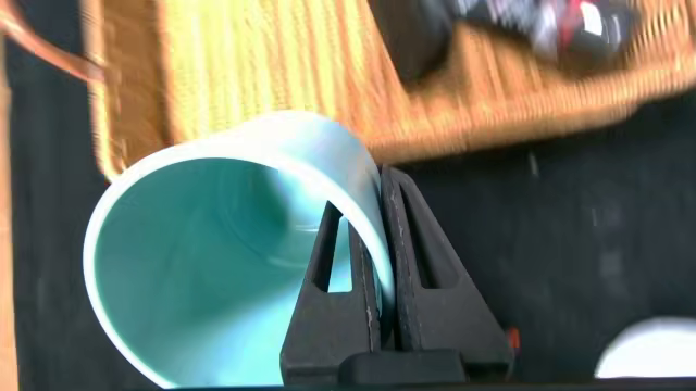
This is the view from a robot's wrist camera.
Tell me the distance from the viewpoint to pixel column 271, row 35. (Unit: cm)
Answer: 31.5 centimetres.
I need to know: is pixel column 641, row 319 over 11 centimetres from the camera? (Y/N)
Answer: Y
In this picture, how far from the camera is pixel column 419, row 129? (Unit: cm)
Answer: Approximately 22.5 centimetres.
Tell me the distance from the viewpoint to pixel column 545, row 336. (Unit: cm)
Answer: 25.5 centimetres or so.
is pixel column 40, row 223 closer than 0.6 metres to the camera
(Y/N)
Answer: Y
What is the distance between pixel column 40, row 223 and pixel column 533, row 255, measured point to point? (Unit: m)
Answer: 0.457 metres or so.
